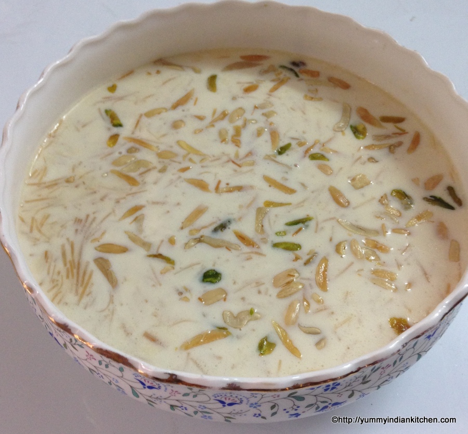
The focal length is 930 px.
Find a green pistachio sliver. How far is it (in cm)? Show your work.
Position in the image: (438, 202)
Endpoints: (423, 197), (454, 208)
Size in pixels = √((454 − 423)² + (208 − 197)²) = 33 px
Actual size ≈ 1.4 cm
Distance from the camera = focal length × actual size / size in pixels = 930 × 1.4 / 33 = 39.5 cm
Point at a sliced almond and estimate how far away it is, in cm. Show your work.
Position in the image: (205, 338)
Endpoints: (180, 346), (229, 331)
Size in pixels = √((229 − 180)² + (346 − 331)²) = 51 px
Actual size ≈ 2.0 cm
Distance from the camera = focal length × actual size / size in pixels = 930 × 2.0 / 51 = 36.5 cm
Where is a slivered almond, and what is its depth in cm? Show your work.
Position in the image: (212, 243)
Endpoints: (188, 241), (239, 245)
Size in pixels = √((239 − 188)² + (245 − 241)²) = 51 px
Actual size ≈ 2.1 cm
Distance from the camera = focal length × actual size / size in pixels = 930 × 2.1 / 51 = 38.3 cm
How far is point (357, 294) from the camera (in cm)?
36.7
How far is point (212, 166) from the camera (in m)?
0.408
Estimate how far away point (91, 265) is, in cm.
37.5
